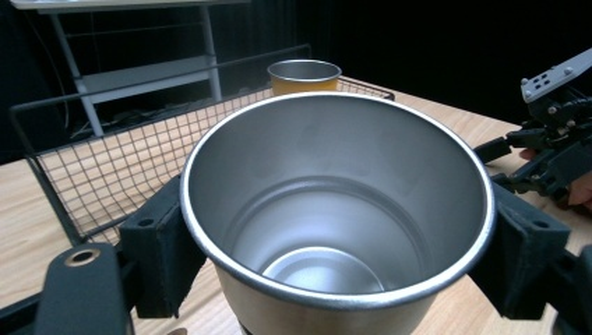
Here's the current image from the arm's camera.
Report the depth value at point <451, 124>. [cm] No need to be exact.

about 49 centimetres

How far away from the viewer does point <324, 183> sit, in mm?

about 116 millimetres

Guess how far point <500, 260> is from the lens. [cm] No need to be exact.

about 7 centimetres

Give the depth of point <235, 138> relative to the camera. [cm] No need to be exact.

about 9 centimetres

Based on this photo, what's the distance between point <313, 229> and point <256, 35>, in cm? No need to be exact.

about 248 centimetres

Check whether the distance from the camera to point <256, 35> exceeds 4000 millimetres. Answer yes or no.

no

